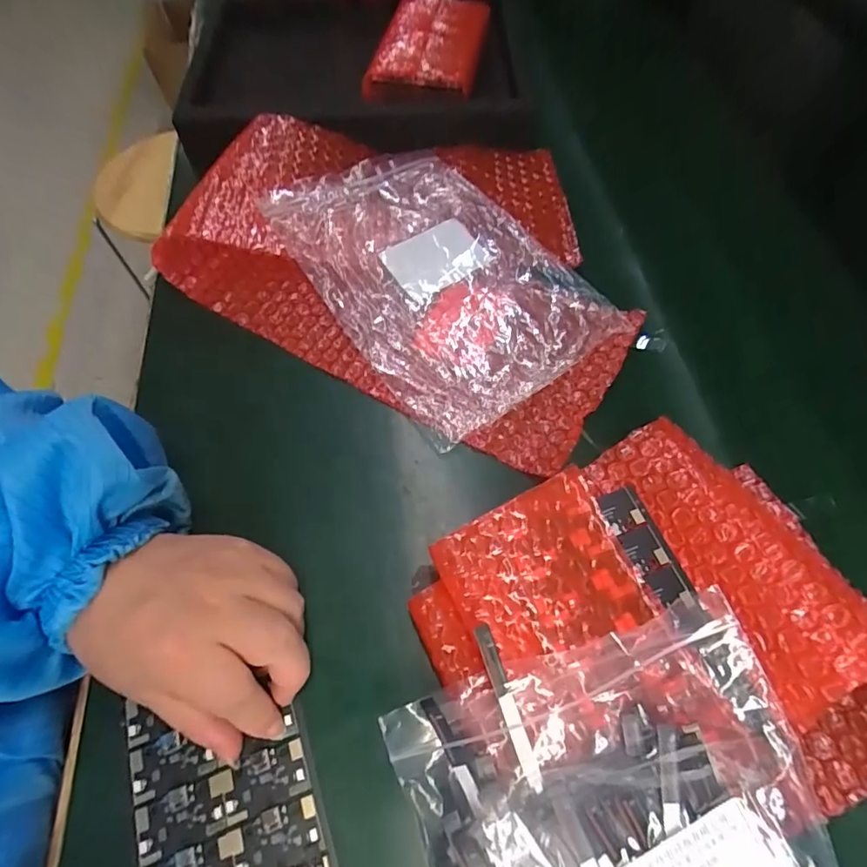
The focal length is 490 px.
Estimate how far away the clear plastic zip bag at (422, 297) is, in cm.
34.9
